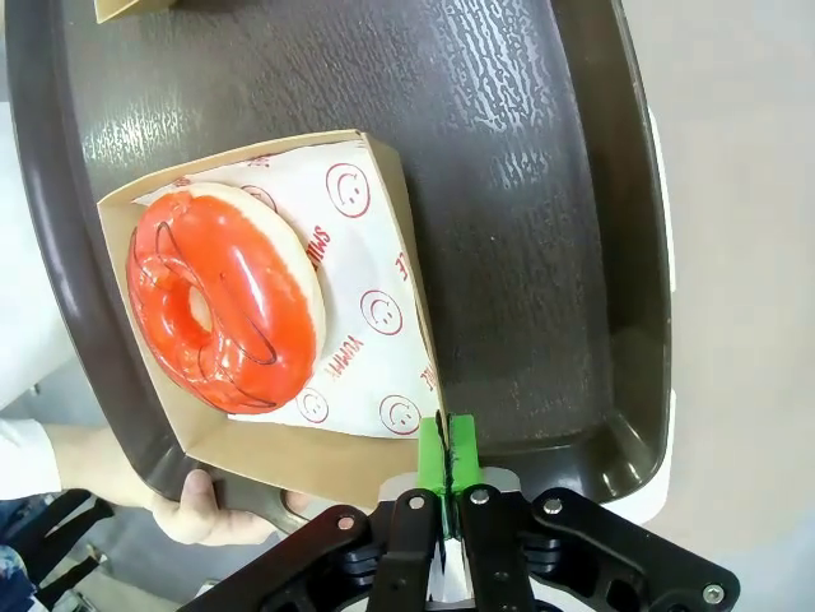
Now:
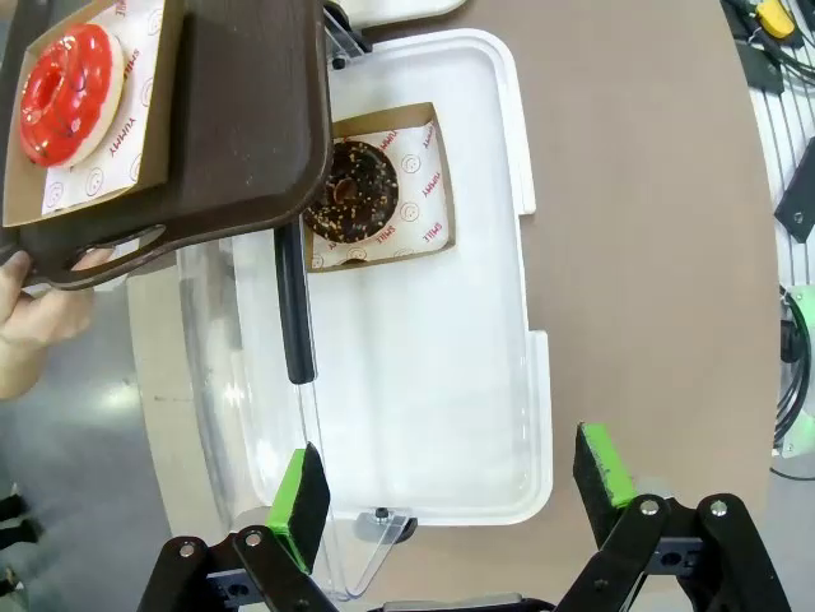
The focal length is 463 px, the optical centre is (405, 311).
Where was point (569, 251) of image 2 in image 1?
[692, 314]
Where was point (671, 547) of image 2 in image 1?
on the gripper
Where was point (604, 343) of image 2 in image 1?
[713, 387]
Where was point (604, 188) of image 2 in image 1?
[726, 252]
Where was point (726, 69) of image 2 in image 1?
out of view
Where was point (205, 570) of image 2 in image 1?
on the gripper
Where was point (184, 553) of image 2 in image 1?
on the gripper
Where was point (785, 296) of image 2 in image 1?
out of view
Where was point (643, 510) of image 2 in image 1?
on the gripper
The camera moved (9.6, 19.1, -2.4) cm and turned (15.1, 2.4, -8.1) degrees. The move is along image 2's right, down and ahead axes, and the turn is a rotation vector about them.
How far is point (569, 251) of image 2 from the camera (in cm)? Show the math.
Same point in image 1: (692, 314)
Lens distortion: too large to triangulate
Estimated depth ≈ 39.2 cm
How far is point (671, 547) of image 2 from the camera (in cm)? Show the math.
Same point in image 1: it moves with the camera, so can't triangulate
Estimated depth ≈ 8.5 cm
